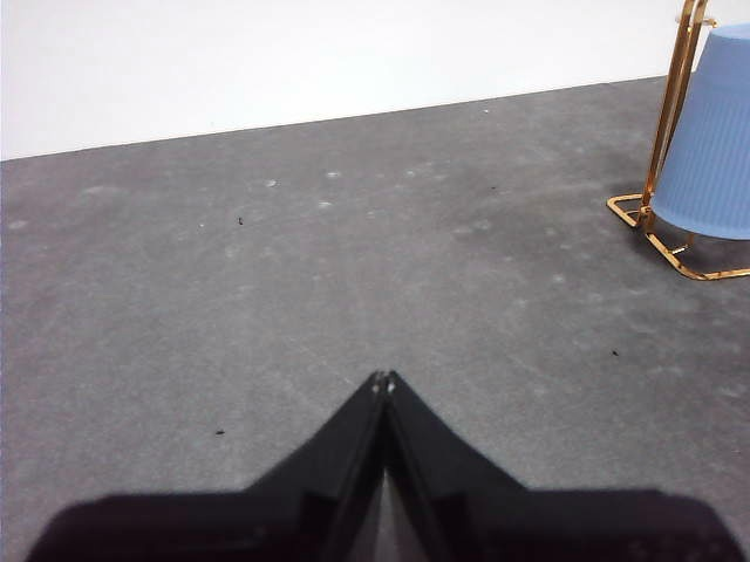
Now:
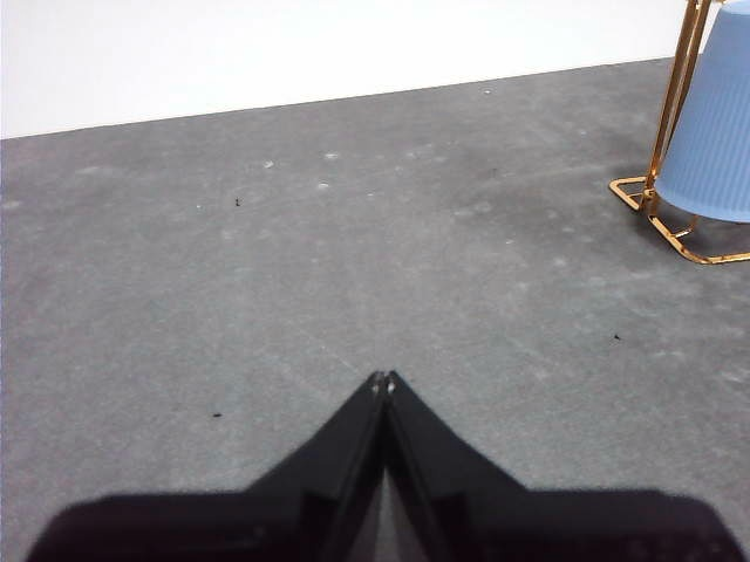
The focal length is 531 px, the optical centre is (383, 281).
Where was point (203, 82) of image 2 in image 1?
[207, 103]
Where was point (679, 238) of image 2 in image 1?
[675, 254]
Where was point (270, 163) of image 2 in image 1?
[272, 182]
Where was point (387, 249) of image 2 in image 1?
[388, 267]
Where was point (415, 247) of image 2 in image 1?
[415, 264]
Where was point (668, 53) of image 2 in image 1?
[664, 72]
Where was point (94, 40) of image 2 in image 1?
[100, 63]
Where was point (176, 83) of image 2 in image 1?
[181, 104]
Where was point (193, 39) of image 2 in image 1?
[198, 61]
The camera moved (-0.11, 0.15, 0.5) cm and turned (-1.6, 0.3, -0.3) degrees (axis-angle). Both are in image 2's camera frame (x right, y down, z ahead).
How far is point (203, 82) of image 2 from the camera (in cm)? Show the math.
Same point in image 1: (207, 103)
Lens distortion: small
With the camera's turn undone = (207, 103) rotated by (1.6, -0.3, 0.3) degrees = (203, 85)
Disparity in y = 85 - 82 = 3 px, too small to triangulate
Depth by eye: about 65.2 cm
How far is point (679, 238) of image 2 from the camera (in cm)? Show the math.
Same point in image 1: (675, 254)
Lens distortion: small
With the camera's turn undone = (675, 254) rotated by (1.6, -0.3, 0.3) degrees = (672, 241)
Disparity in x = 672 - 679 = -7 px, too small to triangulate
Depth by eye: about 37.4 cm
